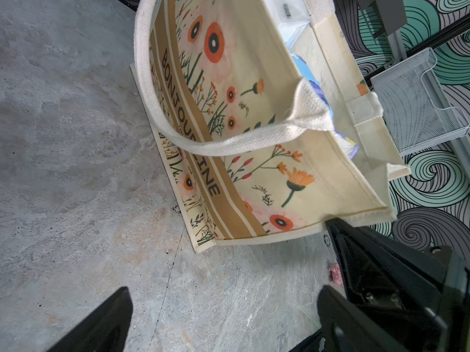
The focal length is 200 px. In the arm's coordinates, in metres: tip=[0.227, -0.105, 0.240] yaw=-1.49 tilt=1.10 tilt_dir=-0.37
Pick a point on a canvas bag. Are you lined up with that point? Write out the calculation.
Canvas bag: pixel (263, 175)
Where the gripper would land if it went straight down: (108, 287)
Error right in the image ≈ 0.068 m
Error up in the image ≈ 0.091 m
Image right, in the arm's axes = (cos(yaw), sin(yaw)) = (cos(-1.49), sin(-1.49)) = (0.081, -0.997)
Image up, in the arm's axes = (-sin(yaw), cos(yaw)) = (0.997, 0.081)
Move = error right * image right + error up * image up = 0.068 * (0.081, -0.997) + 0.091 * (0.997, 0.081) = (0.096, -0.060) m
New position = tip + move = (0.227, -0.105) + (0.096, -0.060) = (0.323, -0.165) m
Length of the move = sqrt(0.096^2 + (-0.060)^2) = 0.113 m
Lined up (within 0.02 m)? 0.113 >= 0.02, so no
